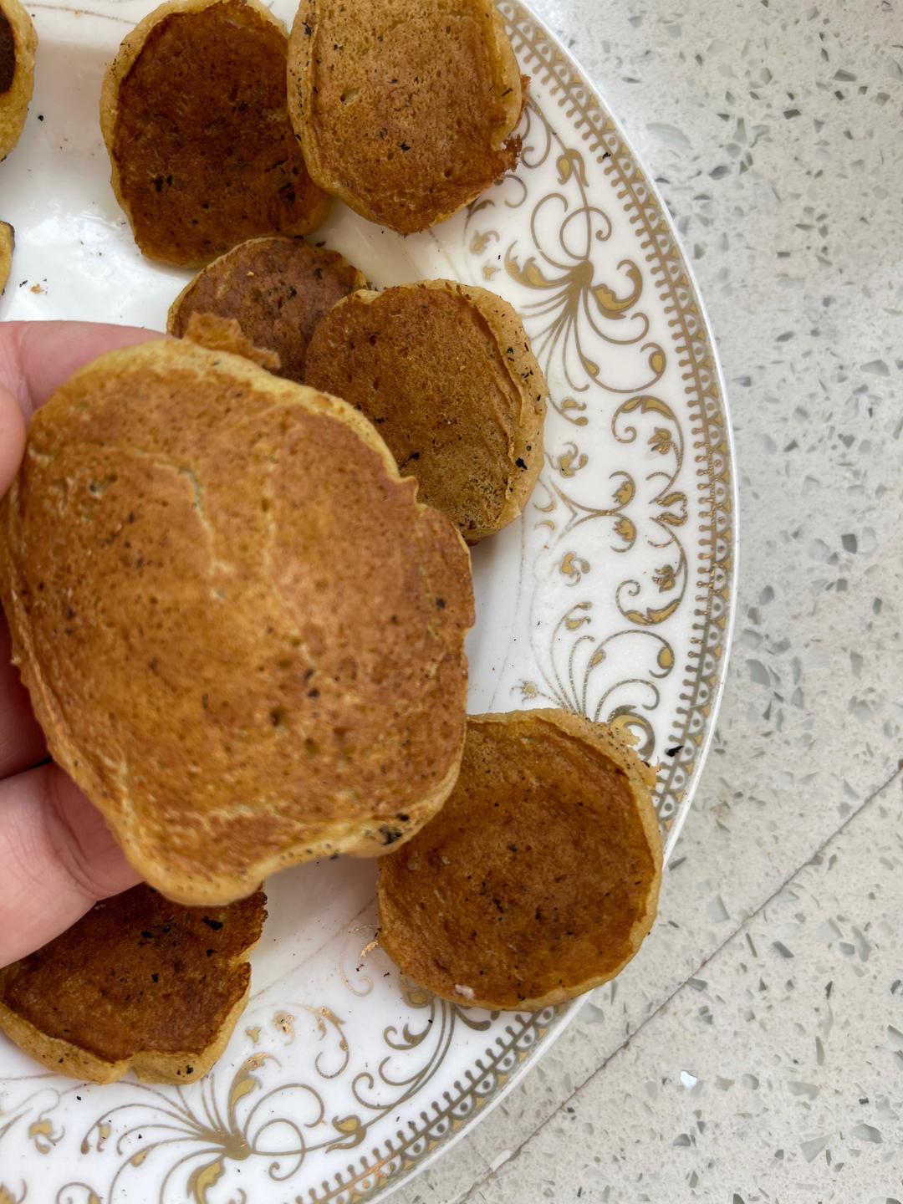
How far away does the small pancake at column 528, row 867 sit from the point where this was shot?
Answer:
Roughly 8.3 inches from the viewpoint.
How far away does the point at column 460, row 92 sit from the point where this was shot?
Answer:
Roughly 8.2 inches from the viewpoint.
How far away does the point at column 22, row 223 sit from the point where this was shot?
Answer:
Roughly 9.4 inches from the viewpoint.
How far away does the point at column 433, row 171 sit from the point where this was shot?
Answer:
Roughly 8.3 inches from the viewpoint.
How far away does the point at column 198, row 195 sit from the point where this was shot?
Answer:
Roughly 8.9 inches from the viewpoint.
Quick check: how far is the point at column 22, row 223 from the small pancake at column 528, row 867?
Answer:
Roughly 6.4 inches.
